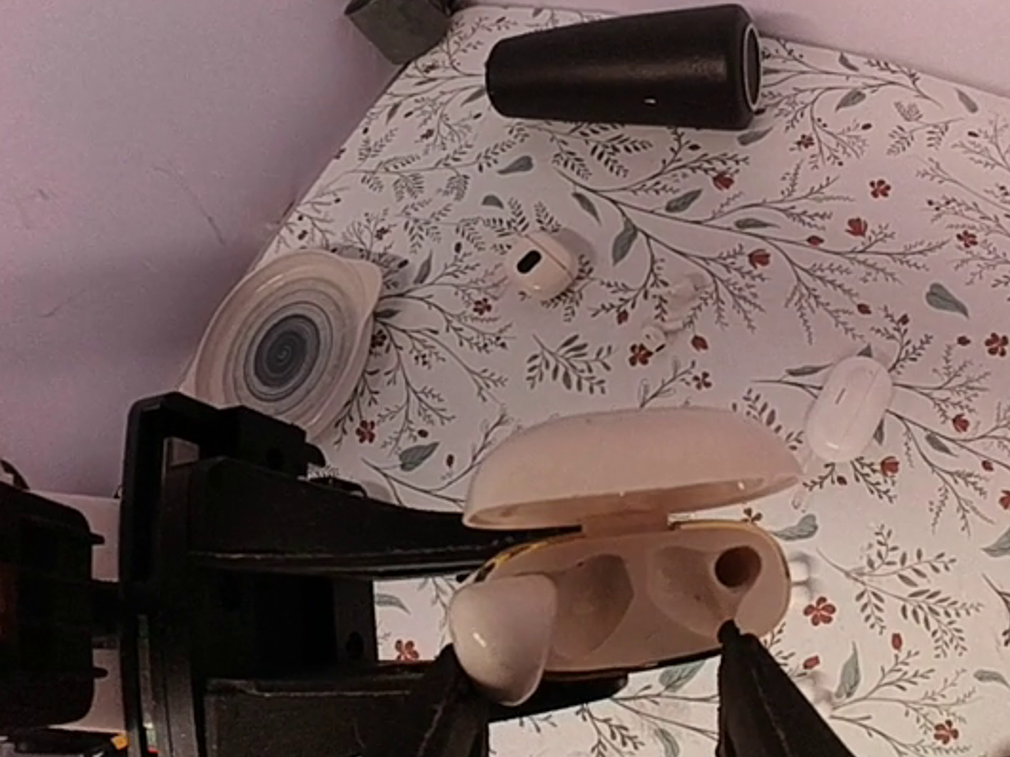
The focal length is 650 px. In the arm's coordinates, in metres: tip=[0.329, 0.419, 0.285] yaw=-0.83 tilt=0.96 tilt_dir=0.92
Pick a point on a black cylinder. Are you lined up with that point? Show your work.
Black cylinder: pixel (685, 67)
Spot straight below the gripper: (600, 666)
Error right in the picture: about 0.023 m
Error up in the picture: about 0.369 m
Picture right, in the arm's axes = (cos(yaw), sin(yaw)) = (cos(-0.83), sin(-0.83)) = (0.675, -0.738)
Picture up, in the arm's axes = (-sin(yaw), cos(yaw)) = (0.738, 0.675)
Move = error right * picture right + error up * picture up = 0.023 * (0.675, -0.738) + 0.369 * (0.738, 0.675) = (0.288, 0.232) m
Target = tip + move = (0.329, 0.419) + (0.288, 0.232) = (0.617, 0.651) m
Distance to move = sqrt(0.288^2 + 0.232^2) = 0.370 m
Lined up (within 0.02 m)? 0.370 >= 0.02, so no
